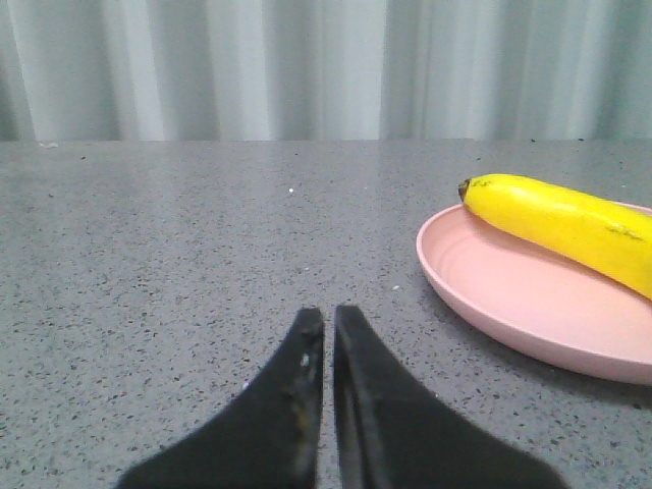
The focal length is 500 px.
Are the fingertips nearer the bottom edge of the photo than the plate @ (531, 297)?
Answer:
yes
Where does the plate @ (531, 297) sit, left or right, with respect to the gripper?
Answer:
right
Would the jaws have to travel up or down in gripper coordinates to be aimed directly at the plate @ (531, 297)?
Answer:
down
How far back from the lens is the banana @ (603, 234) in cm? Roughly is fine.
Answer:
30
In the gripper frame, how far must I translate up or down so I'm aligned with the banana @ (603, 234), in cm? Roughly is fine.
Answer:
4 down
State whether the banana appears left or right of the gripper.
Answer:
right
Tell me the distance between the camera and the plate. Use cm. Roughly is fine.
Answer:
30
